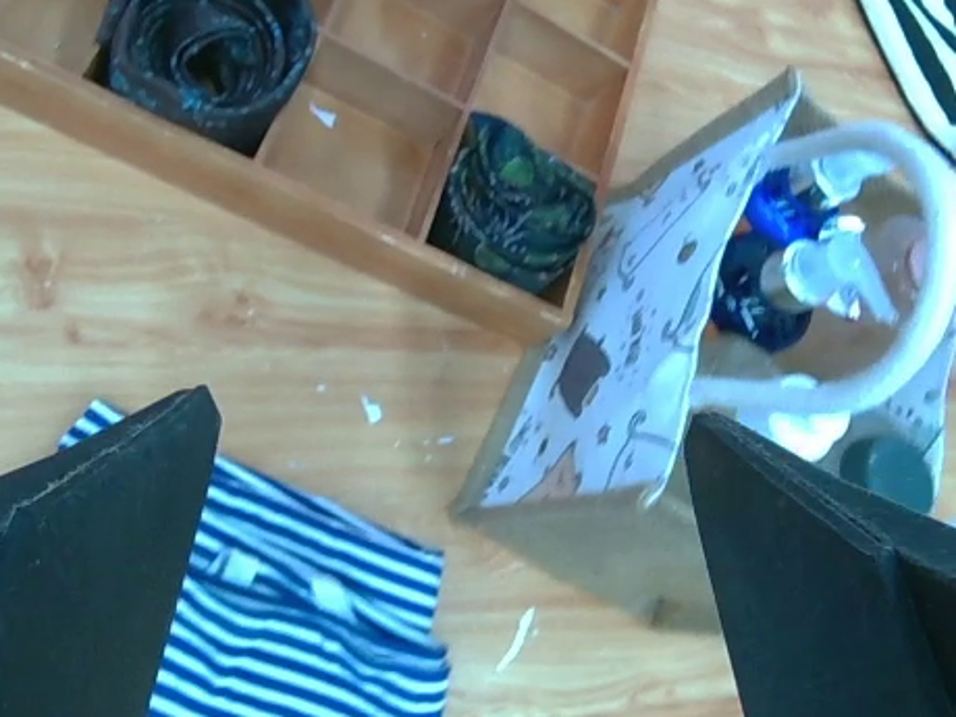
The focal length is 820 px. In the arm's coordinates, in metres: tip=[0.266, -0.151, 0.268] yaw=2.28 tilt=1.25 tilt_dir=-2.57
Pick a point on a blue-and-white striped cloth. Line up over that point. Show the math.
Blue-and-white striped cloth: at (294, 649)
Going straight down, the gripper lands at: (243, 529)
Gap right in the image: about 0.026 m
Gap up in the image: about -0.049 m
Image right, in the arm's axes = (cos(yaw), sin(yaw)) = (cos(2.28), sin(2.28)) = (-0.651, 0.759)
Image up, in the arm's axes = (-sin(yaw), cos(yaw)) = (-0.759, -0.651)
Move = gap right * image right + gap up * image up = 0.026 * (-0.651, 0.759) + (-0.049) * (-0.759, -0.651) = (0.020, 0.052) m
New position = tip + move = (0.266, -0.151) + (0.020, 0.052) = (0.286, -0.099) m
Distance to move = sqrt(0.020^2 + 0.052^2) = 0.056 m
Lined up before moving (within 0.02 m)? 0.056 >= 0.02, so no
